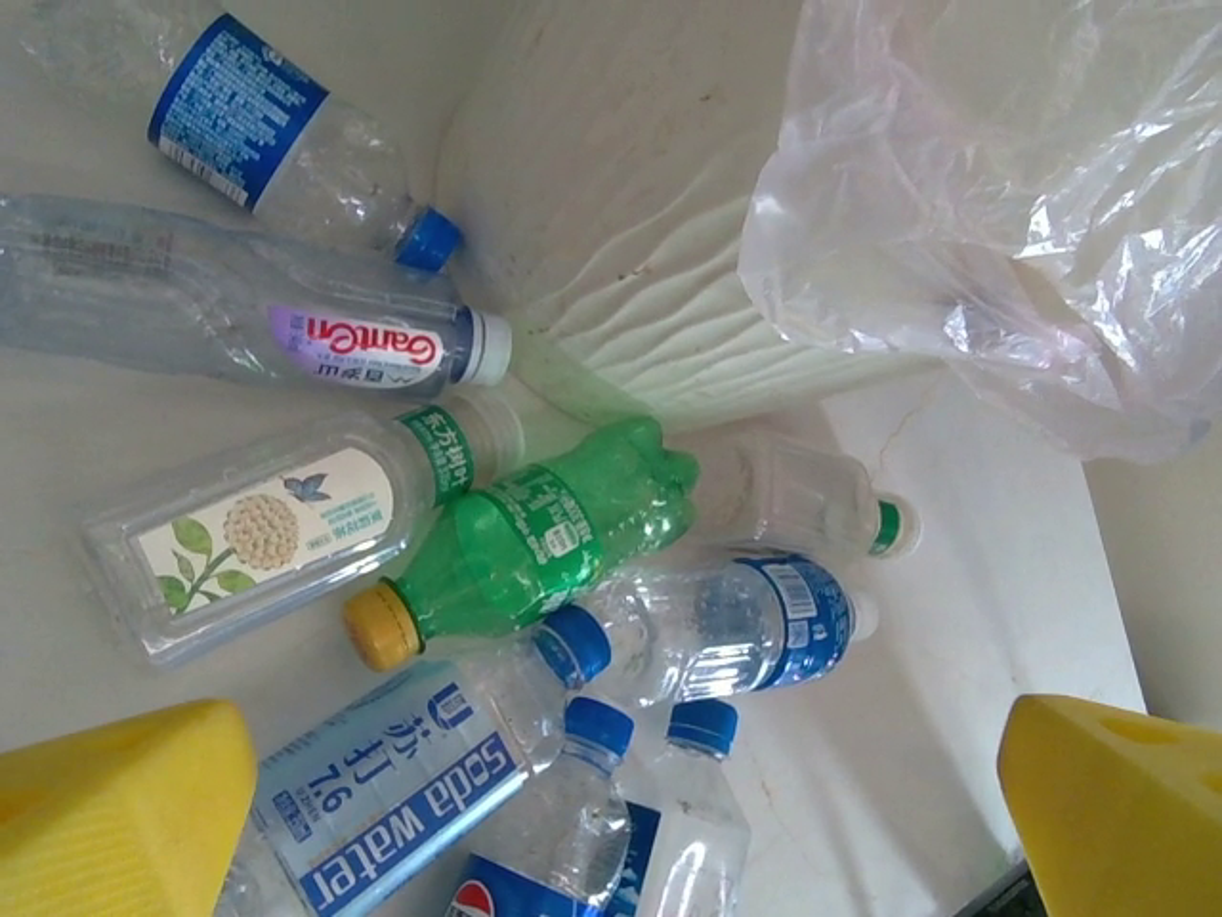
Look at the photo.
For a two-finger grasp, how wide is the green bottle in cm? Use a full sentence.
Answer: For the green bottle, the width is 5.3 cm.
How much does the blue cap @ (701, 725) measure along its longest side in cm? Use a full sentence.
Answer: The estimate for the length of the blue cap @ (701, 725) is 3.0 cm.
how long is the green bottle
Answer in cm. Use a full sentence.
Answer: Tip to tip, the green bottle measures about 16.3 cm.
